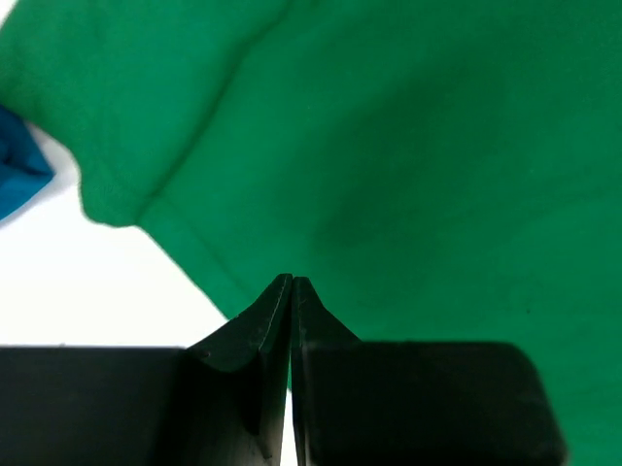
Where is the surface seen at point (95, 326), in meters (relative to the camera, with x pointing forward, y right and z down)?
(0.222, -0.125, 0.052)

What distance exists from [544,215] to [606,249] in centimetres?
2.9

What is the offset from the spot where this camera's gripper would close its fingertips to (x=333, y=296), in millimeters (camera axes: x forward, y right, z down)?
(32, 18, 11)

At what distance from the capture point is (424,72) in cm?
13.4

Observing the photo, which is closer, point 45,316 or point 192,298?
point 192,298

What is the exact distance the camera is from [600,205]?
0.464ft

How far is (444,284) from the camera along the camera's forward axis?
6.63 inches

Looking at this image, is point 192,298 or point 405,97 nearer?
point 405,97

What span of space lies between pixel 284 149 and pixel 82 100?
0.089 m

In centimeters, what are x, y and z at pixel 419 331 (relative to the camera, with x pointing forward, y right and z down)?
(18.1, 5.4, 4.4)

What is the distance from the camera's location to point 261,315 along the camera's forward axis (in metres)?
0.101

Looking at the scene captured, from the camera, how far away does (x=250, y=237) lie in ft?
0.578

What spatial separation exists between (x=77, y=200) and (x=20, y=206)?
0.093ft

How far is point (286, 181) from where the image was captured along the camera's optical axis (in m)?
0.161

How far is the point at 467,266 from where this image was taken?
0.163 metres

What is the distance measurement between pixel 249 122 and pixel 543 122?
109mm

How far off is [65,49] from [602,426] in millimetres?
299

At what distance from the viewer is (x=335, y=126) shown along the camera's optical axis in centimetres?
14.8

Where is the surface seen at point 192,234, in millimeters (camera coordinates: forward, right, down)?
(181, -54, -2)

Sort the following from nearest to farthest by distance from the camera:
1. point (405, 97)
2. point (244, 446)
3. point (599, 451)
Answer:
point (244, 446), point (405, 97), point (599, 451)

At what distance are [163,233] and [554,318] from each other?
184mm

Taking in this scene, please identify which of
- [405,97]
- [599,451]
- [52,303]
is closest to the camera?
[405,97]

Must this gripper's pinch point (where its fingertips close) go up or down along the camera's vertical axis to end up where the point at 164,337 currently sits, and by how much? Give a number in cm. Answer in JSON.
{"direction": "down", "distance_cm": 3.9}

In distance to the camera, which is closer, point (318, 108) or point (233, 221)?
point (318, 108)

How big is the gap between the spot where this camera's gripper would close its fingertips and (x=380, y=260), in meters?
0.044

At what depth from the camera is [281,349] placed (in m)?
0.081

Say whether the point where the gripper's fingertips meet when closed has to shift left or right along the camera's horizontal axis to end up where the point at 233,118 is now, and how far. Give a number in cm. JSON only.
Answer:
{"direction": "left", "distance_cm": 2.4}
